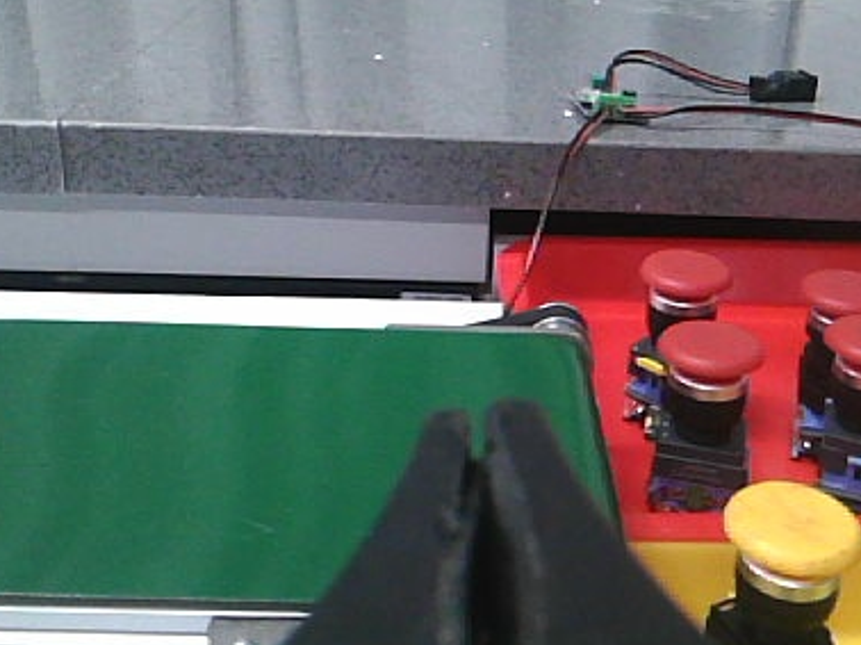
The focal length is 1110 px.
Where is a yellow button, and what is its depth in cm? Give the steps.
Pixel: (793, 532)
Edge pixels: (730, 499), (854, 561)
Apparent span = √((854 − 730)² + (561 − 499)²) = 139 px
True span ≈ 3.7 cm
Distance from the camera = focal length × true span / apparent span = 1110 × 3.7 / 139 = 29.5 cm
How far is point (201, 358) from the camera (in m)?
0.41
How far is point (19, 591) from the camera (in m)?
0.29
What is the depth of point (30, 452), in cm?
35.3
